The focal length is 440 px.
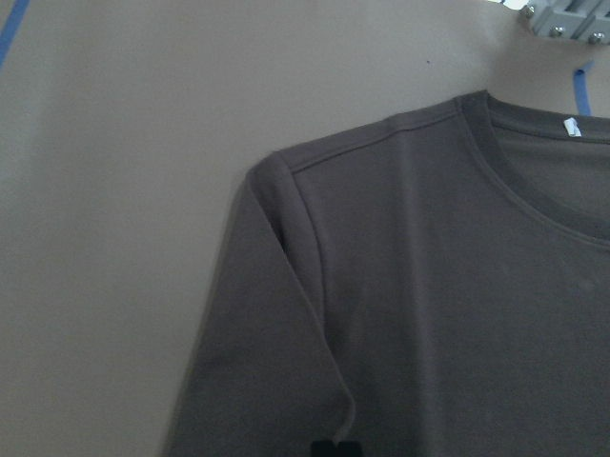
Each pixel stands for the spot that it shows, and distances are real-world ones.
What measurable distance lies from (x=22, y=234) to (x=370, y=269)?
0.620ft

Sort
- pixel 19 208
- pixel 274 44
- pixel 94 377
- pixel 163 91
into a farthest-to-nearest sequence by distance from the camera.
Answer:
pixel 274 44 > pixel 163 91 > pixel 19 208 > pixel 94 377

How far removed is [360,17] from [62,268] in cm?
26.6

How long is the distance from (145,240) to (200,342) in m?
0.065

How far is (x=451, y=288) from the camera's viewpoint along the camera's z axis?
0.250 metres

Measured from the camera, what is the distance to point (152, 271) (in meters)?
0.236

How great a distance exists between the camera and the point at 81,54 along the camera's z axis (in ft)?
0.946

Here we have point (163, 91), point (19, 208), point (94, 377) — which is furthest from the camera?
point (163, 91)

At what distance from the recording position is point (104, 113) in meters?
0.272

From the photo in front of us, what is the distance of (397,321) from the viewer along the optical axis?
9.41 inches

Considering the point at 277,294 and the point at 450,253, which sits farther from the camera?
the point at 450,253

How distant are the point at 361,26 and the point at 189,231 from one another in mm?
203

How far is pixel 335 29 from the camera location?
324 mm

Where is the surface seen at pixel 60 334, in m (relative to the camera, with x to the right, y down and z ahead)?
(-0.121, 0.051, 0.218)

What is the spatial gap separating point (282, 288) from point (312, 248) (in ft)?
0.100

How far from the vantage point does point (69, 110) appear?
27.0 cm

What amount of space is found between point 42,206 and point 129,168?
50 mm

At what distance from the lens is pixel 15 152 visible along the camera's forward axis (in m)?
0.255

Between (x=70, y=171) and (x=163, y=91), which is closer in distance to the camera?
(x=70, y=171)

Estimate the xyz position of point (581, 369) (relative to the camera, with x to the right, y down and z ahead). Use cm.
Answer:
(15.0, 7.5, 23.9)

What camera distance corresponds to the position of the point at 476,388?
229mm

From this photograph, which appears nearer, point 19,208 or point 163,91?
point 19,208

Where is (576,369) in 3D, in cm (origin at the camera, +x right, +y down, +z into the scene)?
(14.6, 7.5, 23.9)
